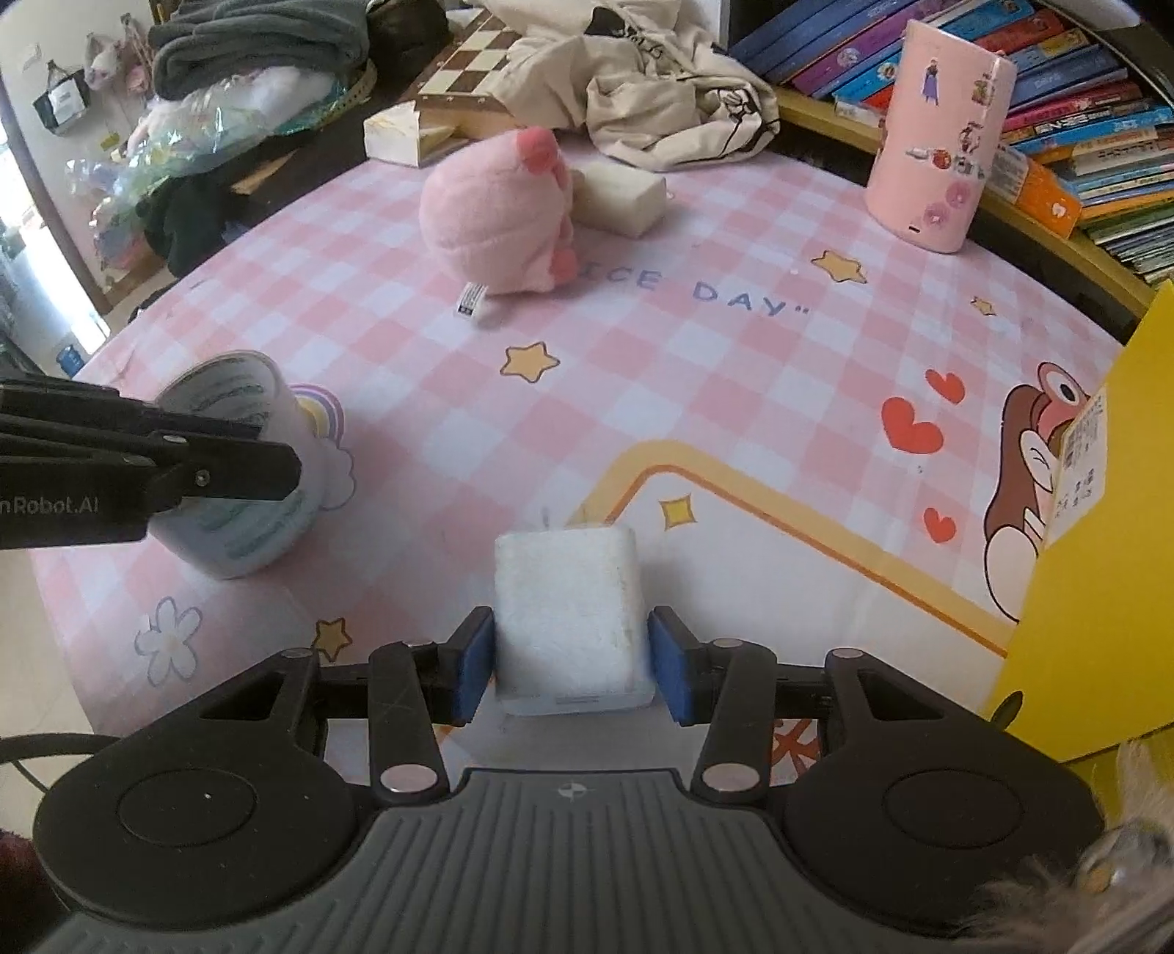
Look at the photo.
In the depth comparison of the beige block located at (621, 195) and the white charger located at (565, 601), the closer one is the white charger.
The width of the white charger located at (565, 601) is 1.4 in.
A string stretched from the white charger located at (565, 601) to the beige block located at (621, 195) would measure 9.7 in.
